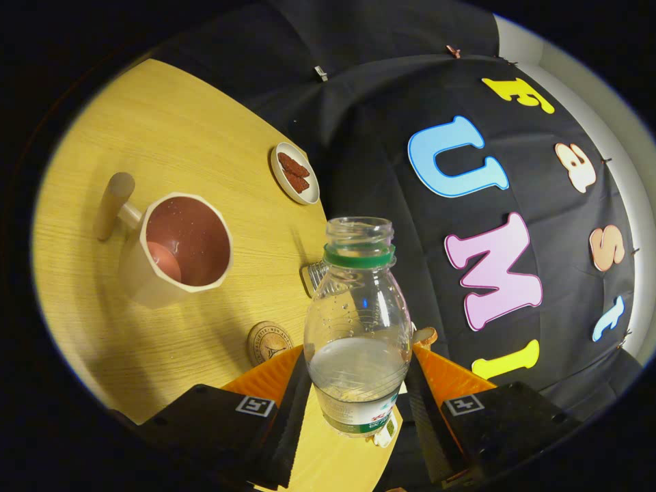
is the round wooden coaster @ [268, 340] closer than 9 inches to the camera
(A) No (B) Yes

(A) No

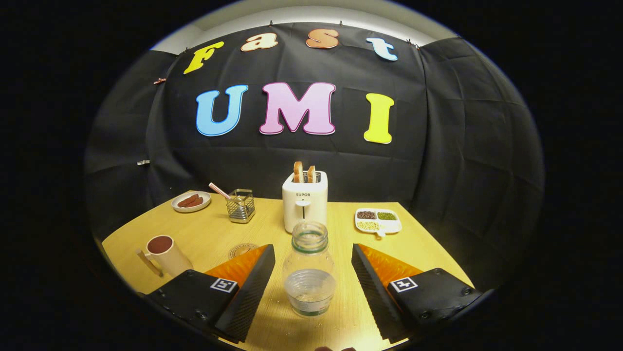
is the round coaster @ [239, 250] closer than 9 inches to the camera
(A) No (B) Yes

(A) No

